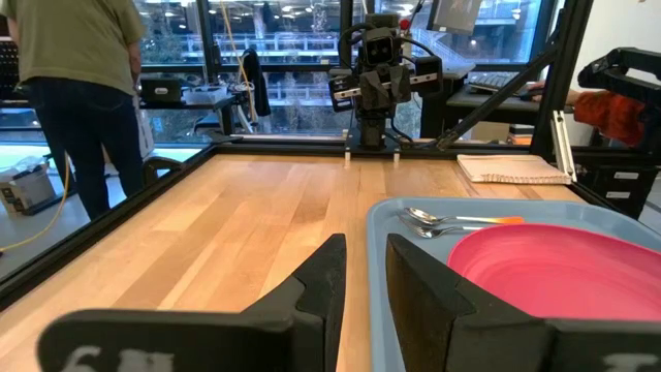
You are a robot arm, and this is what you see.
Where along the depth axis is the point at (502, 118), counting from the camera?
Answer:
107.2 cm
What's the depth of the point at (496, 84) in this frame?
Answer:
132.7 cm
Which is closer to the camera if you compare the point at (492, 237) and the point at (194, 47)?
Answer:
The point at (492, 237)
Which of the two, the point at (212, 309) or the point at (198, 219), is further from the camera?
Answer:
The point at (198, 219)
